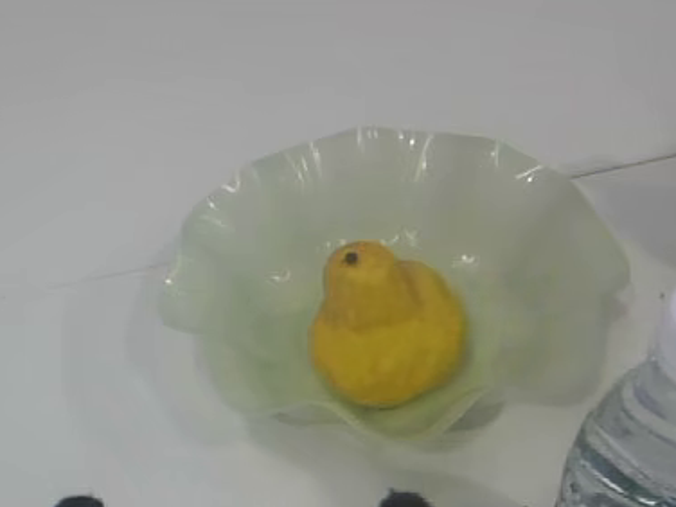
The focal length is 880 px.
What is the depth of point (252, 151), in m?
0.60
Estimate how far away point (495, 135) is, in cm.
57.9
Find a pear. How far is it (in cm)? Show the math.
Position in the image: (385, 326)
Edge pixels: (371, 407), (407, 262)
Span in pixels = √((407 - 371)² + (407 - 262)²) = 149 px
Physical span ≈ 7.0 cm
Distance = focal length × physical span / span in pixels = 880 × 7.0 / 149 = 41.3 cm
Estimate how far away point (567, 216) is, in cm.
45.1
